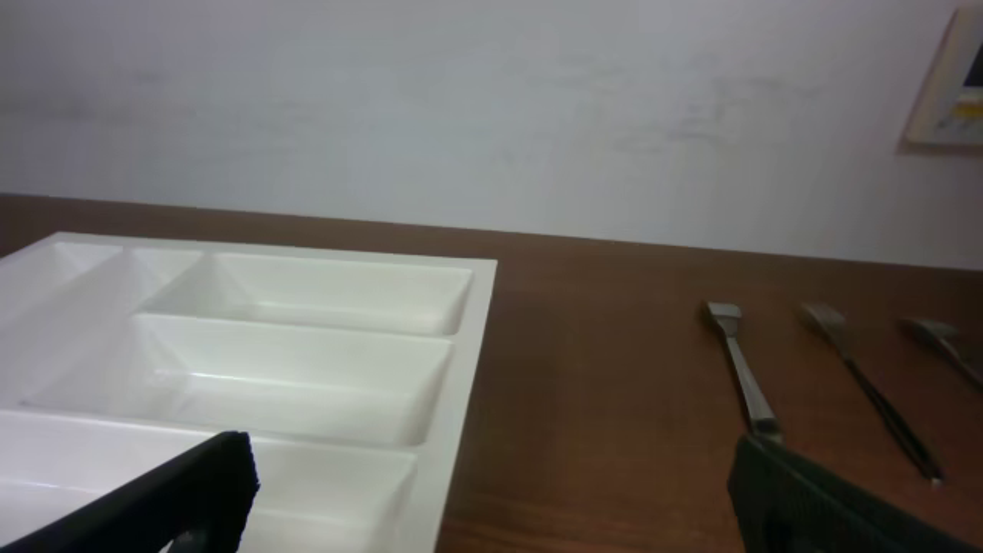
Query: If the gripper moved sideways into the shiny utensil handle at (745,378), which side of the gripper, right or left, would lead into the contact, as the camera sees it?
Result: right
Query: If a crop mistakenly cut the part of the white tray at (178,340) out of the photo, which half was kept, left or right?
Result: right
